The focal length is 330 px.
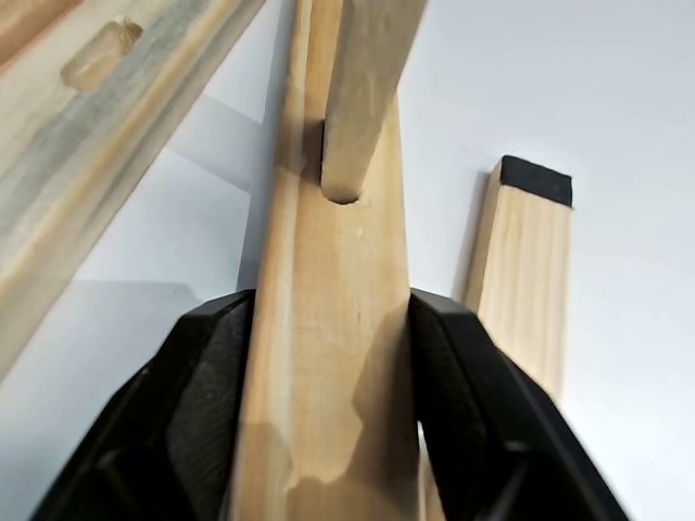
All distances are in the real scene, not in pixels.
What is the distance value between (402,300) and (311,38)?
0.348ft

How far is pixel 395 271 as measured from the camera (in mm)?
92

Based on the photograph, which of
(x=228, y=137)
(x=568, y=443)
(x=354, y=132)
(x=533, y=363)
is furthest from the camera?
(x=228, y=137)

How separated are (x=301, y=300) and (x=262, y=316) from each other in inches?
0.42

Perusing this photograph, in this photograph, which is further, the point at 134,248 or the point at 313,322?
the point at 134,248

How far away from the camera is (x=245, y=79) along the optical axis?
146 mm

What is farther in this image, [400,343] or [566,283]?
[566,283]

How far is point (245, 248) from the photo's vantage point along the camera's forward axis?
0.12 m

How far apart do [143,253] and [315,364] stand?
73 millimetres

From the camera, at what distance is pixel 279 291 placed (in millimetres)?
85

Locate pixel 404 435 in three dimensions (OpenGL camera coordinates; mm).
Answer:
(16, -37, -77)

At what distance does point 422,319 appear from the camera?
0.273ft

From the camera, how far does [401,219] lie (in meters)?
0.10

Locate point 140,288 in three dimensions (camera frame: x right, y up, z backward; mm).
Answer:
(-63, -3, -106)

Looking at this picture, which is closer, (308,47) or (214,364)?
(214,364)

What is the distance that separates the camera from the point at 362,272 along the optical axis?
90 millimetres

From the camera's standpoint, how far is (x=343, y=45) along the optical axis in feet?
0.20

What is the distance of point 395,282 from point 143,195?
0.308ft

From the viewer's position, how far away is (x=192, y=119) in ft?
0.44

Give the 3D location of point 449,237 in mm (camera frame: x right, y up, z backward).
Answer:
(45, 17, -131)

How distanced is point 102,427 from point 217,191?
0.290ft

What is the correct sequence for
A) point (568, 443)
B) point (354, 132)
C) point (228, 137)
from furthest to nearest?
point (228, 137) → point (354, 132) → point (568, 443)

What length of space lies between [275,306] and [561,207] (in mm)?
121
